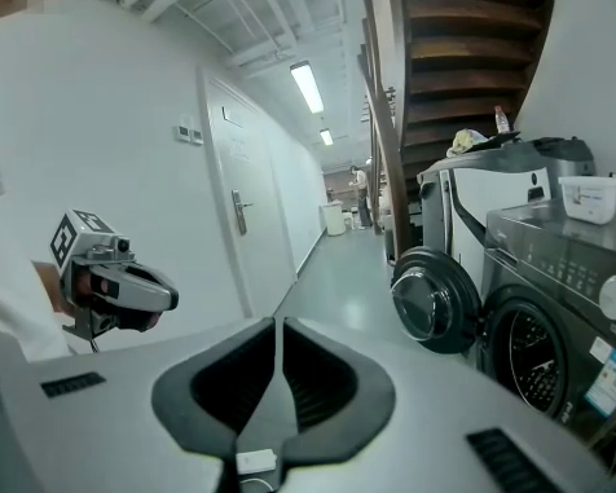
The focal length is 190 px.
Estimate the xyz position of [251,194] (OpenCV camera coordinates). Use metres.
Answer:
(-0.480, -0.442, 1.571)

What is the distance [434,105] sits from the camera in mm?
1246

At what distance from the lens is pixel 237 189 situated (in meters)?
1.362

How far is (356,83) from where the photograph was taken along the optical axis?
7.454 ft

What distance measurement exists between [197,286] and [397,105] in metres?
1.942

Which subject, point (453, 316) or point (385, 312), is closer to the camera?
point (453, 316)

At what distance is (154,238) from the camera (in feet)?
2.262

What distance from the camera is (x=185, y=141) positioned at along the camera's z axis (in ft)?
2.828

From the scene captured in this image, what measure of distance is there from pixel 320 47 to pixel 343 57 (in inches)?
17.33

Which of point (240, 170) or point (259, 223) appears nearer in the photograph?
point (240, 170)

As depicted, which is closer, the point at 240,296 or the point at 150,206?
the point at 150,206

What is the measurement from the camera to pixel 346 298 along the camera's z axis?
1.897m

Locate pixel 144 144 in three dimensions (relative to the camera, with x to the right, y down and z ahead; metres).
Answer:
(-0.730, -0.449, 0.615)

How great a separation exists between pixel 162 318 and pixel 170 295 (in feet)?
2.498

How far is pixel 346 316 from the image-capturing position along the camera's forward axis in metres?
1.615

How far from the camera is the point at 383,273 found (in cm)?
227.6

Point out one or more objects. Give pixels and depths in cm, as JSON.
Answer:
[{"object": "door", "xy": [435, 302], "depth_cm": 67.0}]

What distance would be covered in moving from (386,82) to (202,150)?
1.792m
